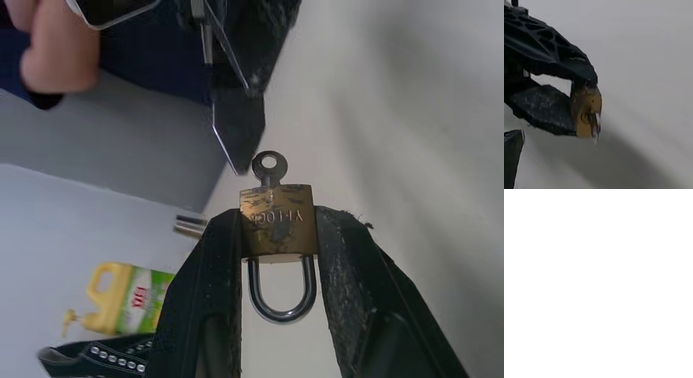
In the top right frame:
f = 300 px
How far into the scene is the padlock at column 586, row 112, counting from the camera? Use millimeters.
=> 134 millimeters.
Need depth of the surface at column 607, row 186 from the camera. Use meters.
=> 0.215 meters.
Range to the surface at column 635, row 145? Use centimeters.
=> 23.6 centimeters.
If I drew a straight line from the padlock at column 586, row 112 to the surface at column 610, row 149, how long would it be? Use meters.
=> 0.113 meters.
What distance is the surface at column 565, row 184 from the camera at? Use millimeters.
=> 226 millimeters.
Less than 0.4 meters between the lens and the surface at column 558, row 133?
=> Yes.
